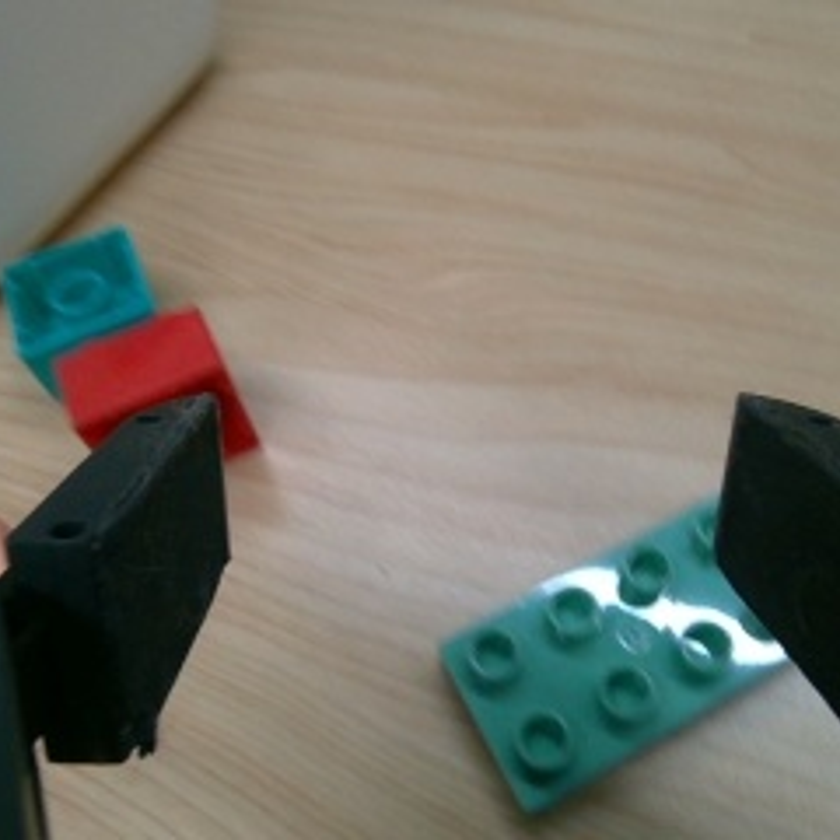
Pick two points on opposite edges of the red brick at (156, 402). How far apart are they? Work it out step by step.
Physical size ≈ 3.0 cm
Edge pixels: (83, 432), (229, 373)
Size in pixels = √((229 − 83)² + (432 − 373)²) = 157 px
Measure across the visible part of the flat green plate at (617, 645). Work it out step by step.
Physical size ≈ 3.1 cm
Edge pixels: (571, 569), (665, 737)
Size in pixels = √((665 − 571)² + (737 − 569)²) = 193 px
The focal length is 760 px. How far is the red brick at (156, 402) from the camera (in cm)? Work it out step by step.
Depth = focal length × physical size / size in pixels = 760 × 3.0 / 157 = 14.5 cm
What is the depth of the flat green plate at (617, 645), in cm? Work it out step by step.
Depth = focal length × physical size / size in pixels = 760 × 3.1 / 193 = 12.2 cm
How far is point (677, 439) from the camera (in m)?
0.17
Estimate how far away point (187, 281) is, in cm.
20.8
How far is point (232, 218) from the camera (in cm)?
22.1
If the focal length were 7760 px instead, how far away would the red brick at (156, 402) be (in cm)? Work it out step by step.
Depth = focal length × physical size / size in pixels = 7760 × 3.0 / 157 = 148.3 cm
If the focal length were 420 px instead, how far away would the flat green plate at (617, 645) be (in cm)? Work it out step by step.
Depth = focal length × physical size / size in pixels = 420 × 3.1 / 193 = 6.7 cm
